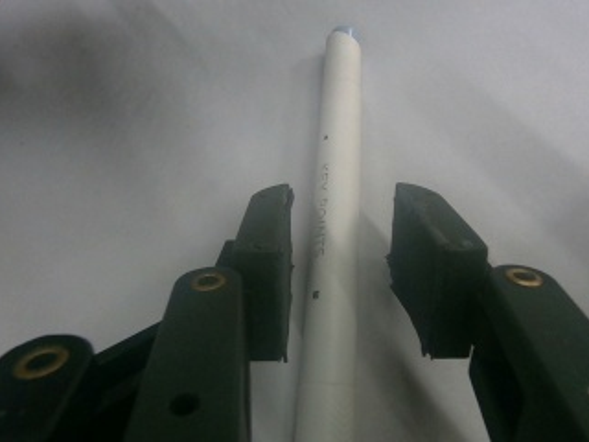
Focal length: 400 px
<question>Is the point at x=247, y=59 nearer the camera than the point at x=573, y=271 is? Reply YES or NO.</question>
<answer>NO</answer>
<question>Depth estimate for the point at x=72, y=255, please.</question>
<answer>11.0 cm</answer>
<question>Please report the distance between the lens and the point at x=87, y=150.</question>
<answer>12.7 cm</answer>
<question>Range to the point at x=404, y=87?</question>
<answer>14.0 cm</answer>
